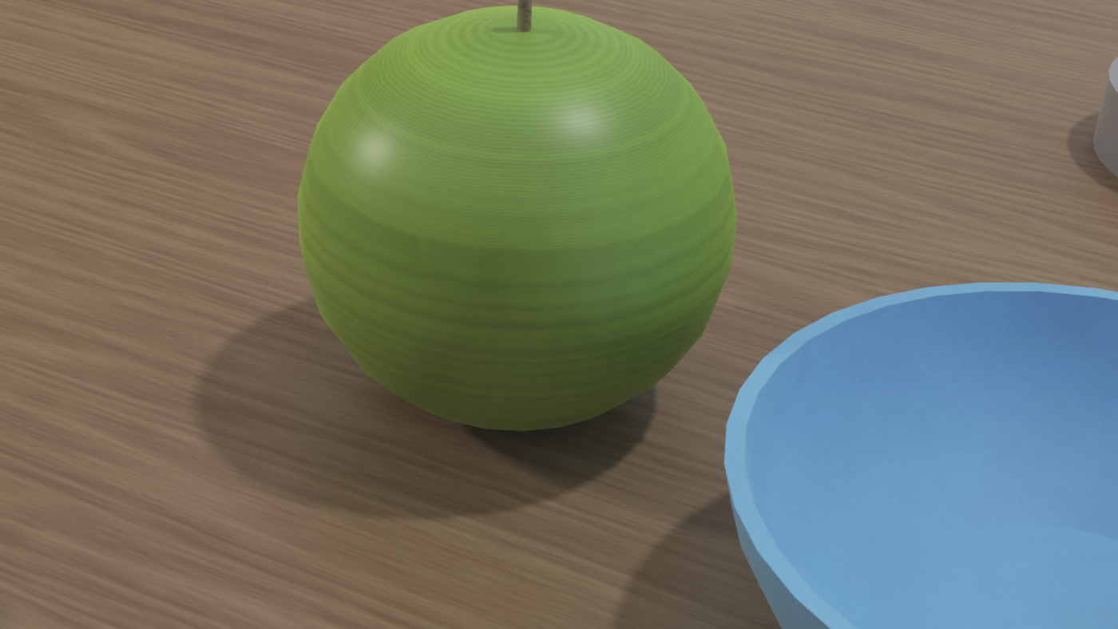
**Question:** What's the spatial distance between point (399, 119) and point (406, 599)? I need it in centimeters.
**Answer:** 7.9

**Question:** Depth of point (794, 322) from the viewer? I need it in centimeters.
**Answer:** 36.1

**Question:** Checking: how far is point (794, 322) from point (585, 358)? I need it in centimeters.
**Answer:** 8.5

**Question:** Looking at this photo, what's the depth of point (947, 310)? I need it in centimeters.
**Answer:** 30.2

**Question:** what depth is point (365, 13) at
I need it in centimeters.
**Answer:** 49.6

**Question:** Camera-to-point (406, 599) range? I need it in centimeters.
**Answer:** 28.2

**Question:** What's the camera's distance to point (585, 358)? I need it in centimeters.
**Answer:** 28.9

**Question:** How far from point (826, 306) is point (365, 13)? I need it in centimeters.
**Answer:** 19.1

